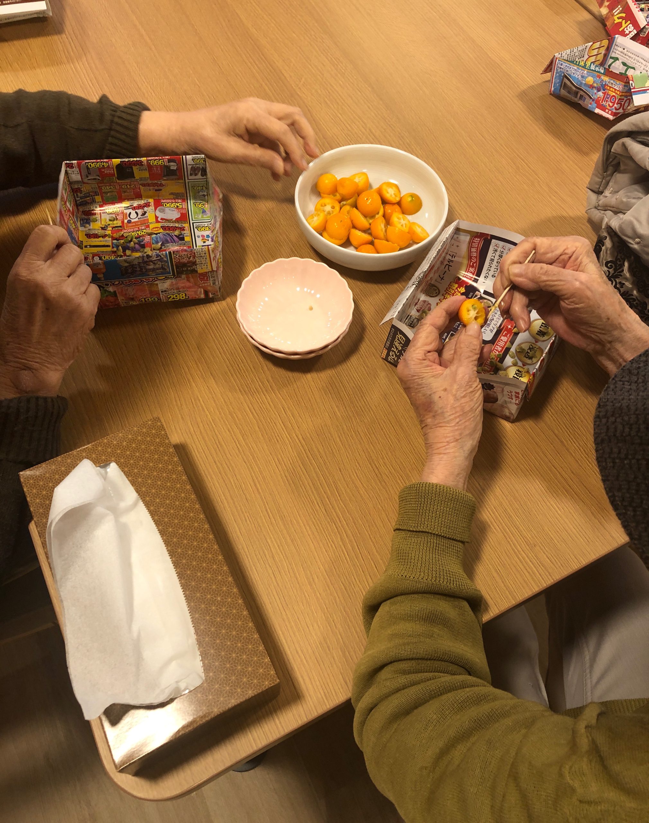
* **the white tissue grasp width:** 0.086m
* **the flyer newspaper box at pixel (475, 280) range from camera:** 0.739m
* **width (the stacked pink dish):** 0.115m
* **Distance (the flyer newspaper box at pixel (475, 280), the stacked pink dish at pixel (294, 308)):** 0.190m
* **width of the white ceramic bowl at pixel (377, 175) in scene:** 0.162m
* **larger_object the tissue box at pixel (198, 585) or the white tissue:** the tissue box
